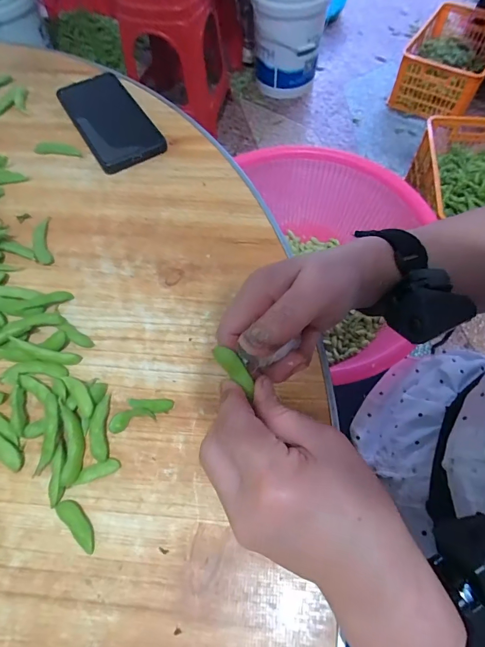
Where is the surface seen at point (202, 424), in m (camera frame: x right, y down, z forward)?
(-0.031, 0.078, 0.282)

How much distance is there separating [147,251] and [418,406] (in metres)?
0.33

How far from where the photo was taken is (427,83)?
151.5 centimetres

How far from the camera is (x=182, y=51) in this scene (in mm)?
1360

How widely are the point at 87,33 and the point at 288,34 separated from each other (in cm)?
101.7

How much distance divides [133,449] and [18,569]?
4.02 inches

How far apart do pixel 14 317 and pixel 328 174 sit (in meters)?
0.52

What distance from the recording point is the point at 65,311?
327mm

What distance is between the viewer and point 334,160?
0.61 metres

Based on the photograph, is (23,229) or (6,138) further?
(6,138)

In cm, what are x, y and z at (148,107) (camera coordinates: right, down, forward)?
(-11.1, -25.4, 43.0)

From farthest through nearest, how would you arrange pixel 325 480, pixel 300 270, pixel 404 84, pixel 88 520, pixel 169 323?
pixel 404 84
pixel 169 323
pixel 88 520
pixel 300 270
pixel 325 480

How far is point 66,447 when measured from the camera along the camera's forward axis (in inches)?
10.52

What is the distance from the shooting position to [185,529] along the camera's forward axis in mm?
252

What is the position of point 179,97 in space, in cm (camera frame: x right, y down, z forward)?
(-36.2, -129.7, 209.8)

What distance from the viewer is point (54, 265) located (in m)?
0.35

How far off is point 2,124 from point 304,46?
160.9 centimetres

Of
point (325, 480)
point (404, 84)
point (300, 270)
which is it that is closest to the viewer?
point (325, 480)

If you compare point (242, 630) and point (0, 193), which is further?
point (0, 193)

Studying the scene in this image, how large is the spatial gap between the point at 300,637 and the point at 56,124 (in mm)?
541

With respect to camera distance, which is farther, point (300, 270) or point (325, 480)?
point (300, 270)

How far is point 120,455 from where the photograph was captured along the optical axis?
273 millimetres

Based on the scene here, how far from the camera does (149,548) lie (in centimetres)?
24.8
